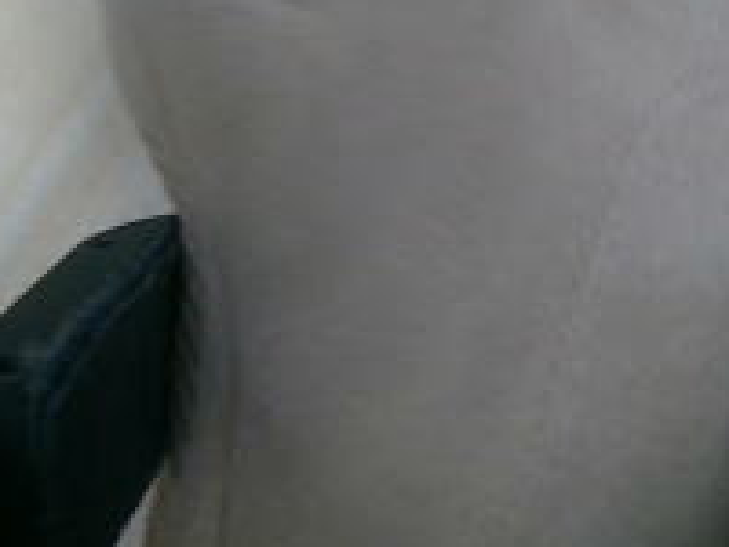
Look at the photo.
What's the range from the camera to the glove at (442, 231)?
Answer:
~9.3 centimetres
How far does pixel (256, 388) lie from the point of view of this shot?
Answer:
~9.1 centimetres
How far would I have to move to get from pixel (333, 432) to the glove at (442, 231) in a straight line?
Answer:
~2.6 centimetres
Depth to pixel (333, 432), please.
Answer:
~8.9 centimetres
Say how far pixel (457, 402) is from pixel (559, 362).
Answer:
~1.2 centimetres
